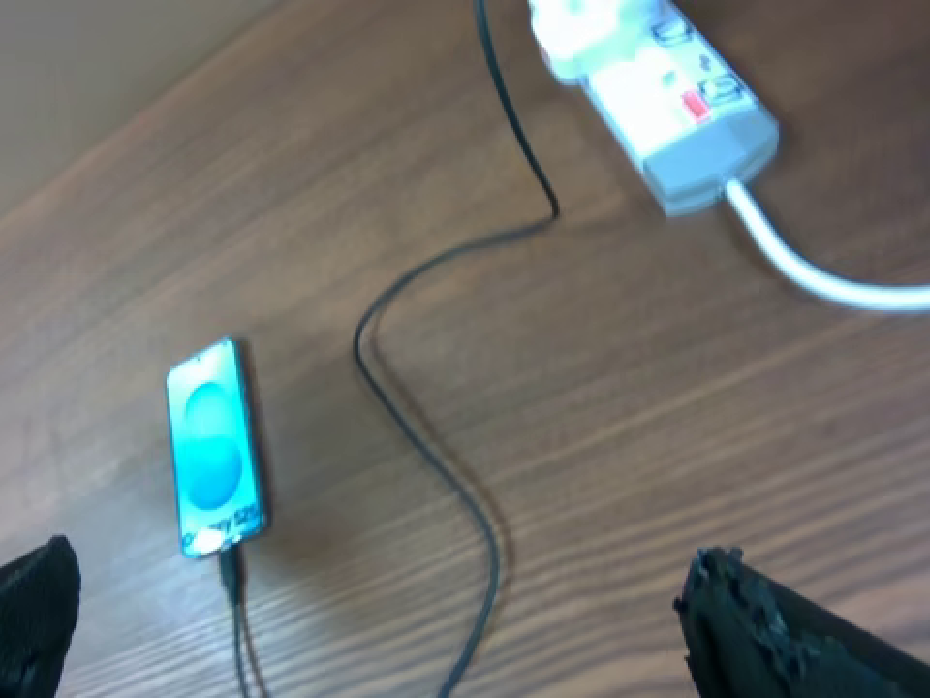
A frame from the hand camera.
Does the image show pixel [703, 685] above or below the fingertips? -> below
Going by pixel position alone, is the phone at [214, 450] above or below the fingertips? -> above
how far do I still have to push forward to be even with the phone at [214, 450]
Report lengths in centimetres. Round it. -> around 30 centimetres
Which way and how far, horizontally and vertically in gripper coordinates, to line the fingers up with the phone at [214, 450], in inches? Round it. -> left: 5 inches and down: 7 inches
